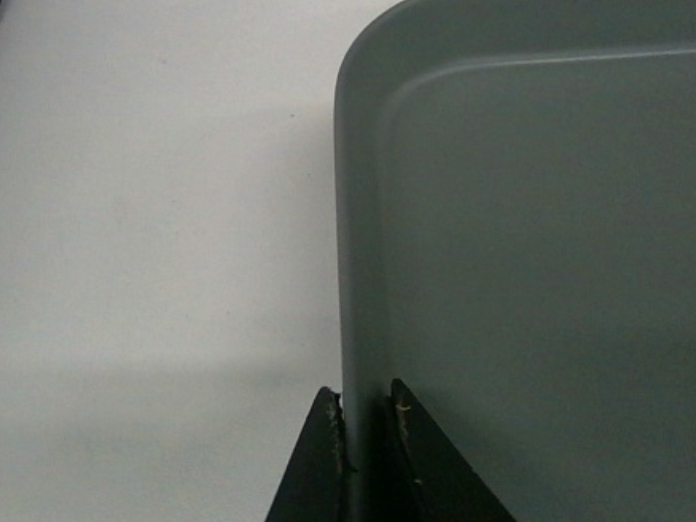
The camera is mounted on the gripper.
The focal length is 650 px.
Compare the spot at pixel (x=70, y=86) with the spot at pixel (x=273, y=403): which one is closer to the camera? That would be the spot at pixel (x=273, y=403).
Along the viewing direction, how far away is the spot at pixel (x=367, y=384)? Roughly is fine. Maybe 10 cm.
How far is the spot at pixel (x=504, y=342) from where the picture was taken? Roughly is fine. The camera is 12 cm from the spot at pixel (x=504, y=342).
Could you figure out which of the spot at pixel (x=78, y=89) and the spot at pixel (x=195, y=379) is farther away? The spot at pixel (x=78, y=89) is further.
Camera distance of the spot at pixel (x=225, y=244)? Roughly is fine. I'd estimate 17 cm.
